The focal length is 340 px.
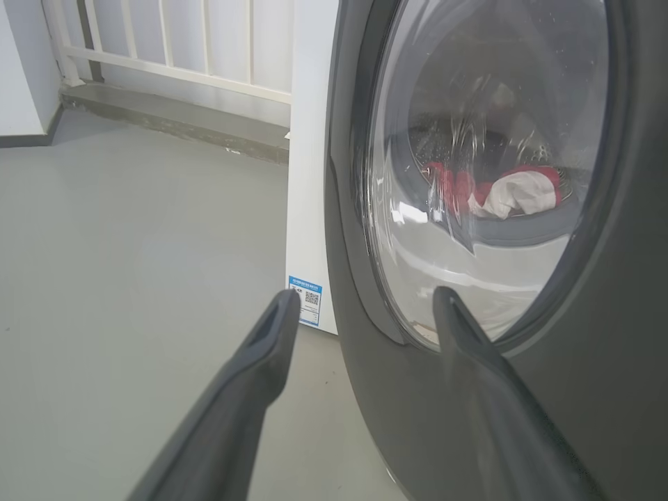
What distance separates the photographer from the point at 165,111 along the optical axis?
1242 mm

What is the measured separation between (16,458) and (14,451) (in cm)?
1.0

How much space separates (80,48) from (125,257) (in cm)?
94.4

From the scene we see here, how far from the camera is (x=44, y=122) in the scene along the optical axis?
1065 mm

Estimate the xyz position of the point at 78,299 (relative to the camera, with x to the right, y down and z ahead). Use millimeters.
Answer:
(-461, 90, 641)

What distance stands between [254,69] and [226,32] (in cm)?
13.0

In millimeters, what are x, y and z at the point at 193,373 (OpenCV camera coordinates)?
(-226, 199, 557)

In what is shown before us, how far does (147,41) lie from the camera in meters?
1.184

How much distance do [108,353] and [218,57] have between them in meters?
0.996

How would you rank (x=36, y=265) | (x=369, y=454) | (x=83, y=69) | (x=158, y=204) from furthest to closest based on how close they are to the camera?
(x=83, y=69), (x=158, y=204), (x=36, y=265), (x=369, y=454)

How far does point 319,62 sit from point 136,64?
113.9 cm

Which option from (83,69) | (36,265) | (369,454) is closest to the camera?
(369,454)

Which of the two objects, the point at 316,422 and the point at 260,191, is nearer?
the point at 316,422

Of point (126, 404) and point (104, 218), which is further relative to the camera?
point (104, 218)

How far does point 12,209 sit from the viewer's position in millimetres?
815

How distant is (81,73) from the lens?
128.4cm

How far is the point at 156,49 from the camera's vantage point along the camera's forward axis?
46.97 inches

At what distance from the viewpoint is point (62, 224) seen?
2.615 ft

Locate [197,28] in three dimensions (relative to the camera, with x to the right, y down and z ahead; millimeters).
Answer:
(-428, -703, 1121)

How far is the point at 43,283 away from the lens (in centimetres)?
66.0

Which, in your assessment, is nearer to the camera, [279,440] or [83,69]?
[279,440]

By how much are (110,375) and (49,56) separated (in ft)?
3.822

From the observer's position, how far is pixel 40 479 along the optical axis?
0.416m
